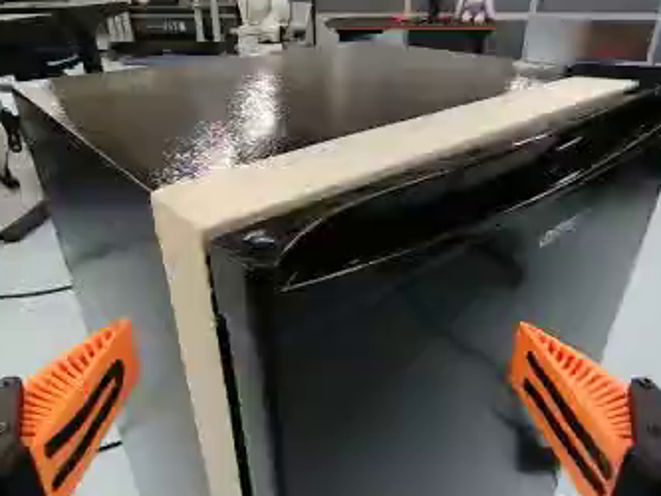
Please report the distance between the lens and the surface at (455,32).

The camera sees the surface at (455,32) at a depth of 308.5 cm.

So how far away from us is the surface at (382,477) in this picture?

The photo places the surface at (382,477) at a depth of 29.4 cm.

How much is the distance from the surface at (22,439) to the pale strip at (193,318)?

The vector from the surface at (22,439) to the pale strip at (193,318) has a length of 11.0 cm.

